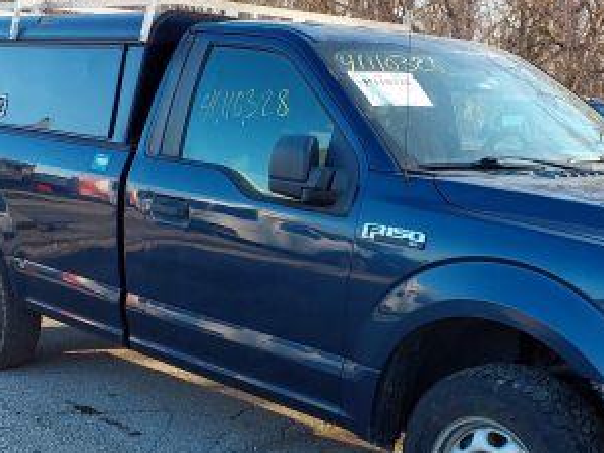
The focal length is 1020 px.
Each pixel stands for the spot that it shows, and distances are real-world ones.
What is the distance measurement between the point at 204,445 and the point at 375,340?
5.10 feet

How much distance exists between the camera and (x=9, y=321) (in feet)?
19.9

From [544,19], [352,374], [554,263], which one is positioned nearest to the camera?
[554,263]

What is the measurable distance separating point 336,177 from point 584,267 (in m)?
1.10

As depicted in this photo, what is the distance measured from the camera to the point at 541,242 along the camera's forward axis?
10.8 feet

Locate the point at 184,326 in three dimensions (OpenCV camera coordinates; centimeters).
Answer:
(-54, 46, 469)

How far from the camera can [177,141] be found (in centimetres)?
478

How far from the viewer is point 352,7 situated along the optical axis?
25.4 m

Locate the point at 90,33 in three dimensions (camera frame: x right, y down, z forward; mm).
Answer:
(-1090, -993, 5442)

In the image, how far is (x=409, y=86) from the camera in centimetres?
429

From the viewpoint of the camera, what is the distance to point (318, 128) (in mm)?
4127

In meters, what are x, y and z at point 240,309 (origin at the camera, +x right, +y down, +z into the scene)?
(-0.26, 0.36, 4.37)

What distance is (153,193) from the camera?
4775 mm

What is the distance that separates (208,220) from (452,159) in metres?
1.12

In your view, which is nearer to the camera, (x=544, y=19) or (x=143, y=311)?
(x=143, y=311)

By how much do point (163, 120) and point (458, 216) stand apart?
1845 mm

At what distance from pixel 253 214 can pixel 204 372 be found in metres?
0.85

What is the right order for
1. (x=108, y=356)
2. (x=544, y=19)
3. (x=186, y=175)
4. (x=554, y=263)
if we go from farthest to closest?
1. (x=544, y=19)
2. (x=108, y=356)
3. (x=186, y=175)
4. (x=554, y=263)

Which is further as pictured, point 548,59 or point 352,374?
point 548,59

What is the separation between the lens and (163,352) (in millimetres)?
4888

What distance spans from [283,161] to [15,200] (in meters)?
2.48

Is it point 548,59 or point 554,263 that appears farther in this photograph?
point 548,59

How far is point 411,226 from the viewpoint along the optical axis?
366 cm
